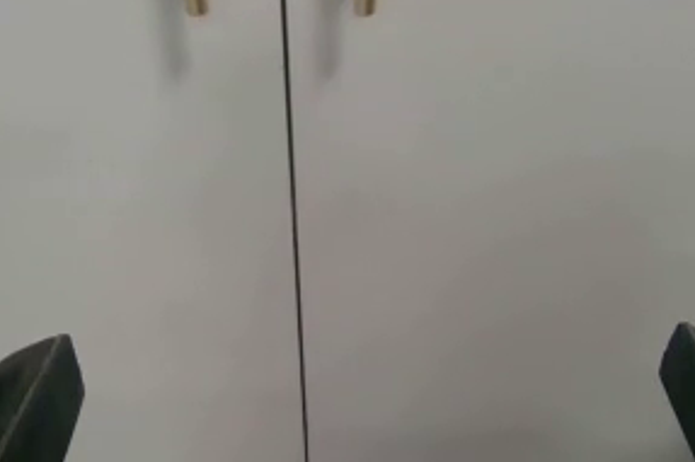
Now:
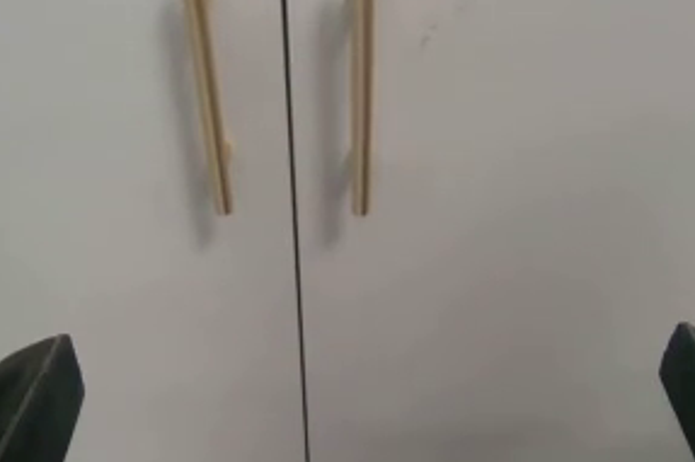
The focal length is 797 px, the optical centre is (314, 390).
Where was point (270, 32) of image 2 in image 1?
out of view
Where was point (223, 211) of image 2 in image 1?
[196, 13]
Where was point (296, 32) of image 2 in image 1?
out of view
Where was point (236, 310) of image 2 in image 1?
[215, 165]
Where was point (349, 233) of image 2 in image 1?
[349, 54]
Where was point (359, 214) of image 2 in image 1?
[361, 16]
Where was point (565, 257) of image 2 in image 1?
[607, 88]
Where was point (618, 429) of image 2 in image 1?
[658, 326]
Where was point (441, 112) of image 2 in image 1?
out of view
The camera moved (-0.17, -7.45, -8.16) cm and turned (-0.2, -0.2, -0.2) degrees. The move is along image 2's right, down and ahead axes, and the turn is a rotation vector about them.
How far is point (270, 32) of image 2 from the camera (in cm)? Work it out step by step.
In image 1: out of view, so can't triangulate
Depth by eye ≈ 38.4 cm
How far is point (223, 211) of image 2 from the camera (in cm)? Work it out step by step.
In image 1: (196, 13)
Lens distortion: small
With the camera's turn undone = (196, 13) rotated by (0.2, 0.2, 0.2) degrees = (200, 9)
Parallax in y = 9 - 211 = -202 px
Pixels from centre = 9 - 390 = -381 px
Depth = (focal length * move down - pixels from centre * move ahead) / parallax = (797 * (-7.45) - (-381) * (-8.16)) / (-202) = (-5937.65 - 3108.96) / (-202) = -9046.61 / (-202) = 44.8 cm
